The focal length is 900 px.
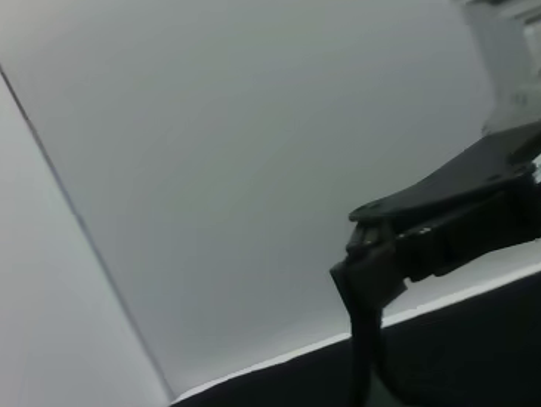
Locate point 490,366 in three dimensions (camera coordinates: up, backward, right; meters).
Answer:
(-0.119, -0.675, 0.160)

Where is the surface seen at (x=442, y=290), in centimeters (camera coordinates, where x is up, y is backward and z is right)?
(-7.7, -80.4, 15.1)

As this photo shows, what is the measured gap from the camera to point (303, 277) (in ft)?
2.593

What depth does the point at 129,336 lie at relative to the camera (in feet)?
2.619

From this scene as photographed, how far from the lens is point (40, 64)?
2.436ft

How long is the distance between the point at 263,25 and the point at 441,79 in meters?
0.151

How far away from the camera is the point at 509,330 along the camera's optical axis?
0.710 m

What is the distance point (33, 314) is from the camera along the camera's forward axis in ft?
2.204

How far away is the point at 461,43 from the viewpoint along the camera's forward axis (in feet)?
2.422

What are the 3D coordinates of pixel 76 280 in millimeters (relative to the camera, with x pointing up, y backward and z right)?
(-64, -745, -162)

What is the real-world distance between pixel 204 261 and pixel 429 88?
0.789 feet

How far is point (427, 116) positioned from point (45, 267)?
33.5 centimetres

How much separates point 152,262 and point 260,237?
98mm

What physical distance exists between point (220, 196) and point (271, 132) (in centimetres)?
7.0

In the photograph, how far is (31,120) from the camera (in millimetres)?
757

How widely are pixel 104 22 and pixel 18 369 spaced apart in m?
0.287

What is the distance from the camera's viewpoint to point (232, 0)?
72.7 cm

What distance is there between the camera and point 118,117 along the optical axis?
29.68 inches
